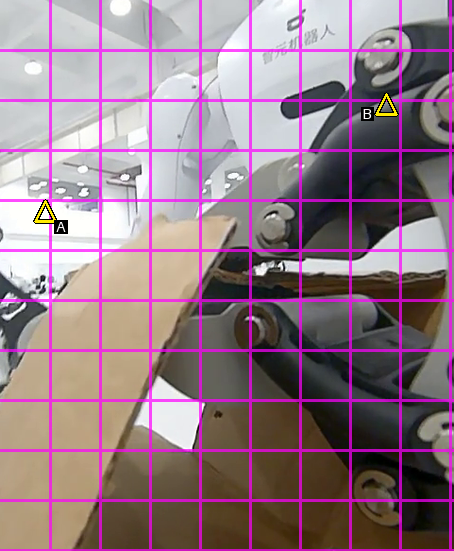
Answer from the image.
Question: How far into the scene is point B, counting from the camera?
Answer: around 7.6 centimeters

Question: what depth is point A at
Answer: around 653.6 centimeters

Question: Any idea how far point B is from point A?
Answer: around 708.6 centimeters

